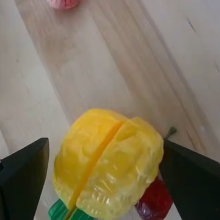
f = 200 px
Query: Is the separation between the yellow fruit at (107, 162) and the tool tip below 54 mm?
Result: yes
